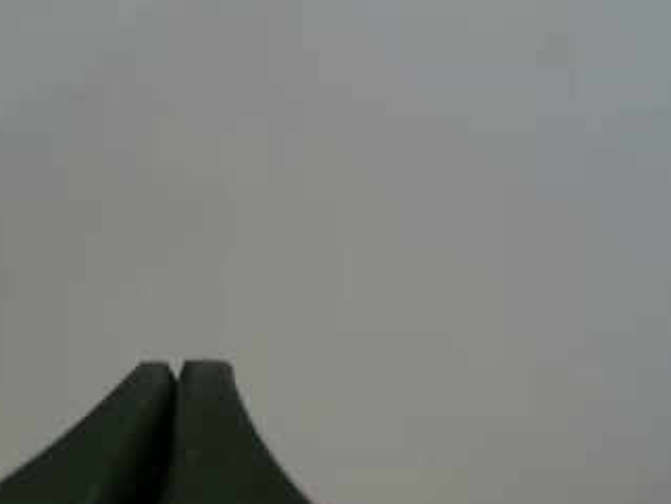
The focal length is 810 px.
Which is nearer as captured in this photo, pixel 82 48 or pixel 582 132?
pixel 82 48

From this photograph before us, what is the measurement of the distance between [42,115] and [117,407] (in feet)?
0.608

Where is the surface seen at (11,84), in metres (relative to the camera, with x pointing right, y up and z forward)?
(-0.105, 0.054, 0.251)

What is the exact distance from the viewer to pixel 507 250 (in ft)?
0.985

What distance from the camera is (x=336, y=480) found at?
1.170 feet

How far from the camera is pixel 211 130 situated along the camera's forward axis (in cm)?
26.5

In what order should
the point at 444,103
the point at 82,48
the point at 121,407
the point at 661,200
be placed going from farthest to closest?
the point at 661,200 > the point at 444,103 > the point at 82,48 > the point at 121,407

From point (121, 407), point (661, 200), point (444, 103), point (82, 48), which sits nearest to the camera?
point (121, 407)

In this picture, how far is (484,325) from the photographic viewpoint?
318mm

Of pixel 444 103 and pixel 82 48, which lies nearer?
pixel 82 48

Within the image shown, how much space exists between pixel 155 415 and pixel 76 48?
0.595ft

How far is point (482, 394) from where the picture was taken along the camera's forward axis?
13.26 inches

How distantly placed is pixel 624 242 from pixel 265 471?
9.70 inches

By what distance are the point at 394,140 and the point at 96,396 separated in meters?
0.158

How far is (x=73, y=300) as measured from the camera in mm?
298

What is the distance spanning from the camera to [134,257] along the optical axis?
0.950 ft

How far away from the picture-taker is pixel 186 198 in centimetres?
27.8

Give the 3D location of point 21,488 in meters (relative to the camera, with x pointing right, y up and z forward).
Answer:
(-0.028, -0.021, 0.073)

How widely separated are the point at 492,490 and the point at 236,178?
0.188m

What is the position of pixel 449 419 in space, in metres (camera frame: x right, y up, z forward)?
(0.046, -0.068, 0.343)

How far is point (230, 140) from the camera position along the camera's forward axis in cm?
26.8

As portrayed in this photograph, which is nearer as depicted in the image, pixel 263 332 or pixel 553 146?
pixel 553 146

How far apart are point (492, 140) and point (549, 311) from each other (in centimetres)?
7.8
